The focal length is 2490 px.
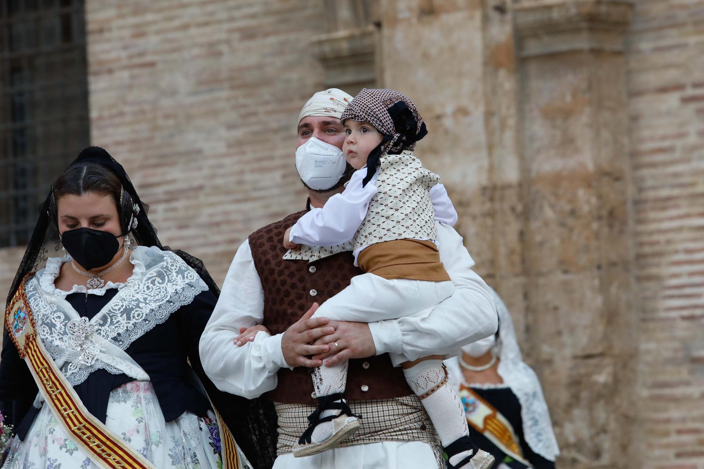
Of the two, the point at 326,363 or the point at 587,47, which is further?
the point at 587,47

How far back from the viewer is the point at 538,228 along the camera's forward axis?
1494cm

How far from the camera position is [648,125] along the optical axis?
1534 centimetres

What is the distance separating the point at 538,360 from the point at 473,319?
26.2 ft

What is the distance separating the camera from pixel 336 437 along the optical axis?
259 inches

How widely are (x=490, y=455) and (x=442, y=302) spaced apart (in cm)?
46

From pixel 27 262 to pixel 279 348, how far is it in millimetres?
1726

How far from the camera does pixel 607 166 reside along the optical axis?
14896 mm

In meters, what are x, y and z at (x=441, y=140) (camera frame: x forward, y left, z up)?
(15.13, -0.55, 0.57)

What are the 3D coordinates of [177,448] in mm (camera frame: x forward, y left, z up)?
(7751, 545, -667)

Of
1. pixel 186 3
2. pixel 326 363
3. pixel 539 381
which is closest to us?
pixel 326 363

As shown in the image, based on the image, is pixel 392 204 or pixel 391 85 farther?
pixel 391 85

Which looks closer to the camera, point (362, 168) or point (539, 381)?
point (362, 168)

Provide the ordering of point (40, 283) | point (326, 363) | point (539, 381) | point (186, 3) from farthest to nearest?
point (186, 3) > point (539, 381) > point (40, 283) > point (326, 363)

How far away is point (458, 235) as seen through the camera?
295 inches

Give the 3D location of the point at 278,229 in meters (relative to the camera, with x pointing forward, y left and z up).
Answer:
(7.38, 0.22, 0.02)

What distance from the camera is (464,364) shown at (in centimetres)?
1202

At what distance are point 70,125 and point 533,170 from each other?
5.86 metres

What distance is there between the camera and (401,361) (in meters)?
6.87

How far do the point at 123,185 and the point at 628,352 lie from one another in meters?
7.38

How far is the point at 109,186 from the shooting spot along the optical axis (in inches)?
312

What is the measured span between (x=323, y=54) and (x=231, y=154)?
142cm

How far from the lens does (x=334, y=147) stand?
7.34 metres
